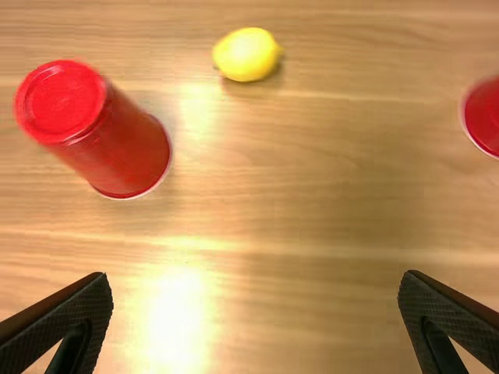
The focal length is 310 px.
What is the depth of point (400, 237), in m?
0.294
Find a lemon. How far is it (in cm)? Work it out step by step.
Location: (245, 54)
Edge pixels: (221, 73), (273, 37)
Apparent size = √((273 − 221)² + (73 − 37)²) = 63 px
Physical size ≈ 6.2 cm
Depth = focal length × physical size ÷ apparent size = 310 × 6.2 ÷ 63 = 30.5 cm
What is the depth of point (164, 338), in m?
0.275
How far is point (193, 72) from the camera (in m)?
0.333
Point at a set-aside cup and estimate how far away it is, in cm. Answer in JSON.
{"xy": [93, 131], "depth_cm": 20.6}
